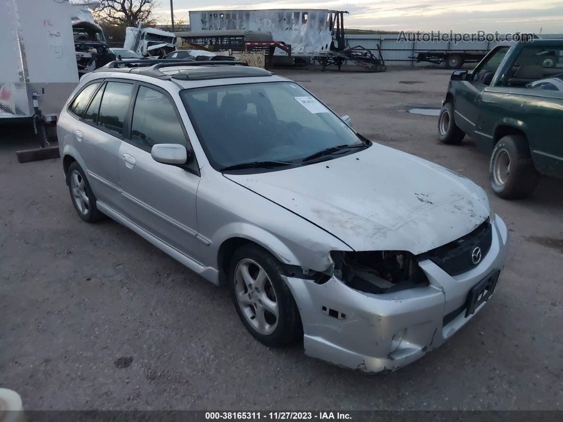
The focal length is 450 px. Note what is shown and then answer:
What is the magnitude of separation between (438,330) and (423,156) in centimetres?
550

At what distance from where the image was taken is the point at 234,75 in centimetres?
384

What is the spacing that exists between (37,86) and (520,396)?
8.69 m

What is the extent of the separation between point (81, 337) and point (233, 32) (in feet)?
79.7

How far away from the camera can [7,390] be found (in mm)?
1607

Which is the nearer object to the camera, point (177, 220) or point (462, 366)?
point (462, 366)

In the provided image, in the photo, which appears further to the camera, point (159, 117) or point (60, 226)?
point (60, 226)

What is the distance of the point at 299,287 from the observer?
2535mm

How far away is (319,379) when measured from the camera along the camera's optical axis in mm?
2744

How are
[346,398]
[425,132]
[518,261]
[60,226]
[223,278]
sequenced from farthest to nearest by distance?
[425,132]
[60,226]
[518,261]
[223,278]
[346,398]

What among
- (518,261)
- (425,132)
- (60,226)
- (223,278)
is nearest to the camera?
(223,278)

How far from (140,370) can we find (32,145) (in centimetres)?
762

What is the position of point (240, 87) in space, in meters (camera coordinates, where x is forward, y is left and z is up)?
(3.75, 0.34, 1.02)

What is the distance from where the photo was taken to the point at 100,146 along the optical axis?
13.8 feet

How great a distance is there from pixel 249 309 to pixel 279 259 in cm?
64

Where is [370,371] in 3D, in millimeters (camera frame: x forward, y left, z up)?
(2422, -473, -852)

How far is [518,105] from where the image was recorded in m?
5.32

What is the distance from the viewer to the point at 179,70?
154 inches

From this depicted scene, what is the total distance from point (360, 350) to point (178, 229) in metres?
1.68

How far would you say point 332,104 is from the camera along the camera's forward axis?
13727 mm

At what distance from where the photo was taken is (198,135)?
326 centimetres

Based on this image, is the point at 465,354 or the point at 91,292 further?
the point at 91,292

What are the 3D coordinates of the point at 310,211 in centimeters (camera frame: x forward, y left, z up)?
(264, -17, 0)
